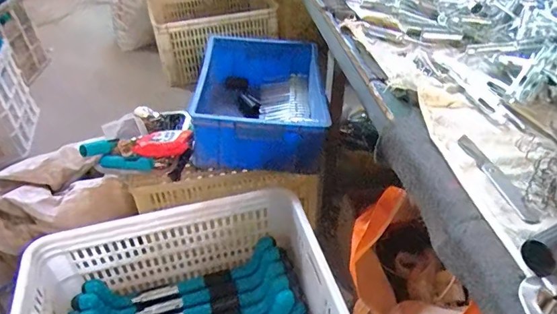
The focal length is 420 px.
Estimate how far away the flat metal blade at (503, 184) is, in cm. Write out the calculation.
Opposite edges: (462, 136), (536, 223)
Physical size ≈ 13.4 cm
Apparent size = sqrt((536 - 462)^2 + (223 - 136)^2) = 114 px
Depth = focal length * physical size / apparent size = 420 * 13.4 / 114 = 49.4 cm
